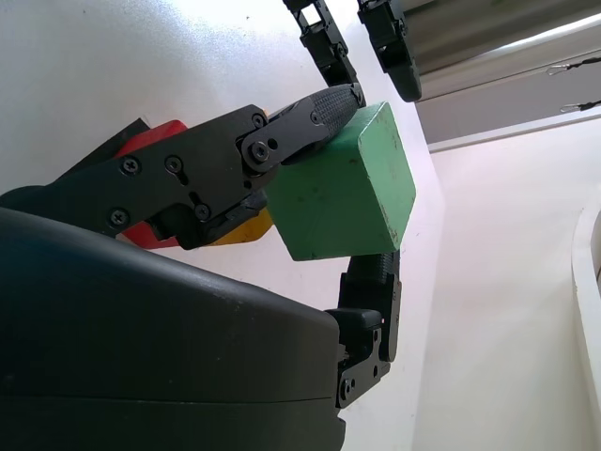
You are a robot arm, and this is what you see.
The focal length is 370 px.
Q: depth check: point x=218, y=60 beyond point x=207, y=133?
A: yes
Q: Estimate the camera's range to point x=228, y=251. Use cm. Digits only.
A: 28.1
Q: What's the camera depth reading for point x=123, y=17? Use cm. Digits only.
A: 21.8
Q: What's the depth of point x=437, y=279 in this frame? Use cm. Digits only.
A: 77.0
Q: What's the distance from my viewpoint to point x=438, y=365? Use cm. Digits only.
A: 64.5
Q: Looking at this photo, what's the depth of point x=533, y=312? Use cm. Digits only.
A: 64.7
